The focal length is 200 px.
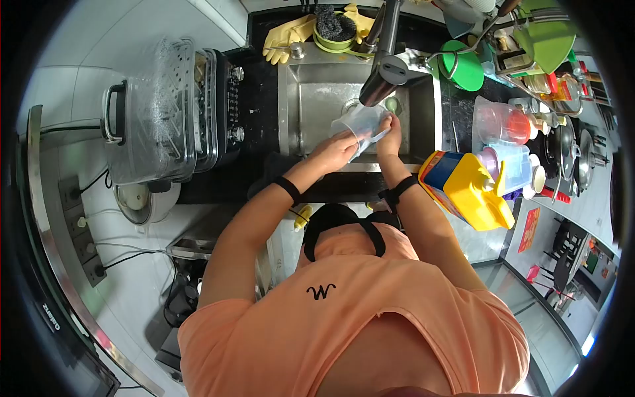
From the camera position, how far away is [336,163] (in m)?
0.45

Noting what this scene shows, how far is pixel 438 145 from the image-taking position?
0.54 meters

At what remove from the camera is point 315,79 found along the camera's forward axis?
666mm

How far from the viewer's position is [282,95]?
51.4cm

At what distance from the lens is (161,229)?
2.292ft

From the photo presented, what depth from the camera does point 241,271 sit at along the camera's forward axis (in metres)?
0.29

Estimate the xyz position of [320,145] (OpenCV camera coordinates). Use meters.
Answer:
(0.009, -0.124, 0.462)

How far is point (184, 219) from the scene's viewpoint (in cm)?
90.0

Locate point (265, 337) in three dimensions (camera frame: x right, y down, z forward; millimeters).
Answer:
(-53, 143, 169)

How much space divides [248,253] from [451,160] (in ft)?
1.60

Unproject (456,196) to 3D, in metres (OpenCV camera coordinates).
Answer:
(0.303, -0.005, 0.365)

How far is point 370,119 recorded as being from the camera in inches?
19.77

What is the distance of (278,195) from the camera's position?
395mm

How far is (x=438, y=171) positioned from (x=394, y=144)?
13.7 centimetres

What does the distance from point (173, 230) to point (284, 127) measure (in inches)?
28.34

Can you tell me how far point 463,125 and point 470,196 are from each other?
349mm

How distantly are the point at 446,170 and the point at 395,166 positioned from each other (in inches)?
5.43

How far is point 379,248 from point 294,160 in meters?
0.34
